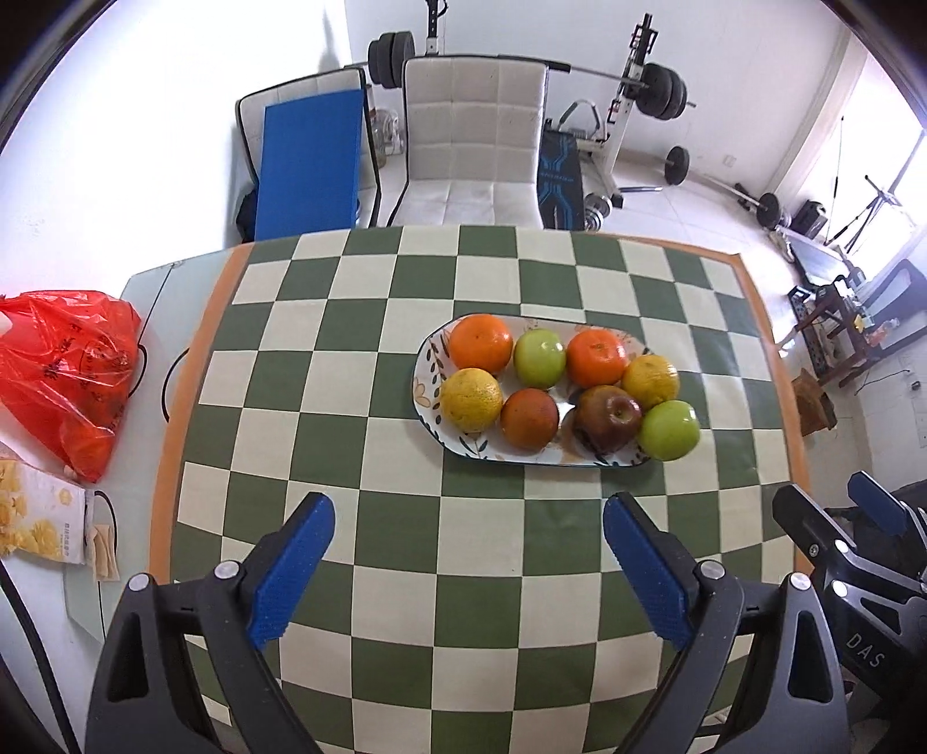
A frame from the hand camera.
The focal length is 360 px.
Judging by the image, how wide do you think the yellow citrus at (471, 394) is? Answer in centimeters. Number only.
5

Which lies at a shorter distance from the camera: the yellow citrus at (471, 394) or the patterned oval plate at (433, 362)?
yellow citrus

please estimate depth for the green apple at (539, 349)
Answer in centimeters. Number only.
33

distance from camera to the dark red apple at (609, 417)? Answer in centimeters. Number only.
29

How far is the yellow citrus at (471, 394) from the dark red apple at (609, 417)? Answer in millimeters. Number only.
123

